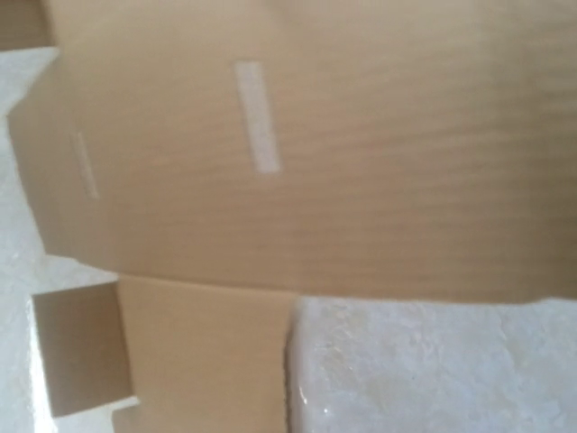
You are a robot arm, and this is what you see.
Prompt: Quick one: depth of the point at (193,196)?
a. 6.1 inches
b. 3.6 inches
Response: a.

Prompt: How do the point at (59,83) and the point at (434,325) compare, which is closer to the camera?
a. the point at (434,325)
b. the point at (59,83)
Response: b.

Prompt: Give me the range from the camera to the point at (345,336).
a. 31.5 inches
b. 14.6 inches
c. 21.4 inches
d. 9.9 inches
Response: b.

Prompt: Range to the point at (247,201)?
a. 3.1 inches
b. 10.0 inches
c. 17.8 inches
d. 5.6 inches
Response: d.

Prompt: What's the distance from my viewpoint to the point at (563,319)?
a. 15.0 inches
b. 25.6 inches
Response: a.

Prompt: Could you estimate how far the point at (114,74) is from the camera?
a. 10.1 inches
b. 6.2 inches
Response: b.

